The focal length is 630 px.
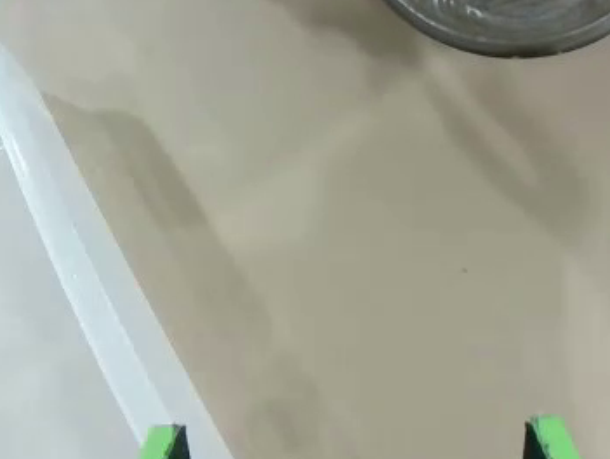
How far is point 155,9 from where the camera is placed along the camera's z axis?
1.018 feet

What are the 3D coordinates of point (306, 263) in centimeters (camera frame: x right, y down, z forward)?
(0.1, 1.4, 26.7)

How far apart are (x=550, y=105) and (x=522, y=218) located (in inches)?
2.12

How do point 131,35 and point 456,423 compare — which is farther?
point 131,35

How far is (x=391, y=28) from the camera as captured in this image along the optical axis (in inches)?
11.09

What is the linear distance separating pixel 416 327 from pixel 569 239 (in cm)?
7.5

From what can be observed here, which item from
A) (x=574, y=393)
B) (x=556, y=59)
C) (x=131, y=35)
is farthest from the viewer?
(x=131, y=35)

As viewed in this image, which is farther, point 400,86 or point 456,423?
point 400,86

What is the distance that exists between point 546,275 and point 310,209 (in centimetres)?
10.5

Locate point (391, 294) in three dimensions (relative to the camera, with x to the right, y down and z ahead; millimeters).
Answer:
(36, 27, 258)

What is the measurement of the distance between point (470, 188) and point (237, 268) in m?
0.106

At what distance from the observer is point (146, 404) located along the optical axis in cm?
16.8

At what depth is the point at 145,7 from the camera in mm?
312

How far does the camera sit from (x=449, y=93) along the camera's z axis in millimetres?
270

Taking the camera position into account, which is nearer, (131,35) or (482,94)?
(482,94)

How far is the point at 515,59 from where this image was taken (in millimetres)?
267

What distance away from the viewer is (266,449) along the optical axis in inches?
10.03

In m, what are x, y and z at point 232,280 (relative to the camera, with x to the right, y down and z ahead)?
(-0.032, 0.022, 0.272)

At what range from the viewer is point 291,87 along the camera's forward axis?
285 mm

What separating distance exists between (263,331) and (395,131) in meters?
0.104

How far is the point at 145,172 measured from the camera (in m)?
0.291

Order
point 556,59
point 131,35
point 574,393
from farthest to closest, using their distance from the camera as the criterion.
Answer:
point 131,35 → point 556,59 → point 574,393

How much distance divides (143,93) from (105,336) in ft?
0.535
